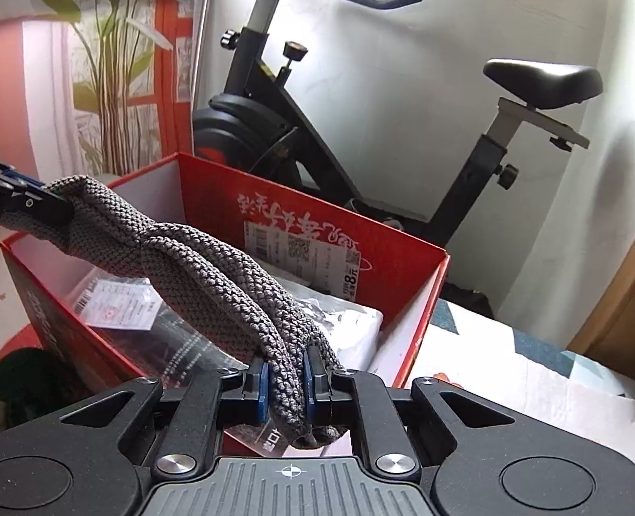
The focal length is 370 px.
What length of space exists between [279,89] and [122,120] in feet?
1.203

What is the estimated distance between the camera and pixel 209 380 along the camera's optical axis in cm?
9.1

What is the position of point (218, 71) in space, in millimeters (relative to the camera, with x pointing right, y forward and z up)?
(-321, 1109, 628)

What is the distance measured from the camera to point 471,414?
0.248 ft

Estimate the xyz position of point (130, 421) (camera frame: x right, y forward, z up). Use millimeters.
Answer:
(-38, 65, -34)

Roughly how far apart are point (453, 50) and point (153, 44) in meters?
0.744

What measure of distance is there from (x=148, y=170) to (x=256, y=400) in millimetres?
342

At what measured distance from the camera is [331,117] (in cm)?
109.0

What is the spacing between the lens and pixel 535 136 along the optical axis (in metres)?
0.864

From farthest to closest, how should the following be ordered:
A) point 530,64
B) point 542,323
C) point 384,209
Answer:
point 384,209 → point 542,323 → point 530,64

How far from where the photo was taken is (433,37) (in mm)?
848

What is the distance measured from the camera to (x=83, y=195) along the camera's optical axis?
0.660ft

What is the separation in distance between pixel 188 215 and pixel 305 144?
495mm

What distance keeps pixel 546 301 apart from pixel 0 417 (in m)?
0.961

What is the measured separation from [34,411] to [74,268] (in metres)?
0.141

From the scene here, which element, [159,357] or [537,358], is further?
[537,358]

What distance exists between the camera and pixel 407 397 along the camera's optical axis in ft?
0.282

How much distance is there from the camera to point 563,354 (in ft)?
1.362

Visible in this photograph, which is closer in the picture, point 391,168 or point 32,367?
point 32,367

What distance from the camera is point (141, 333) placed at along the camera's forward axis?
25.1cm

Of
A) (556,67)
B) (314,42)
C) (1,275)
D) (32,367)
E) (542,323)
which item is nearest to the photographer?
(32,367)

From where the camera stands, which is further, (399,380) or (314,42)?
(314,42)

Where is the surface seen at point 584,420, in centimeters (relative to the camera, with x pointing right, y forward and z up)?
(31.9, 32.3, -18.5)
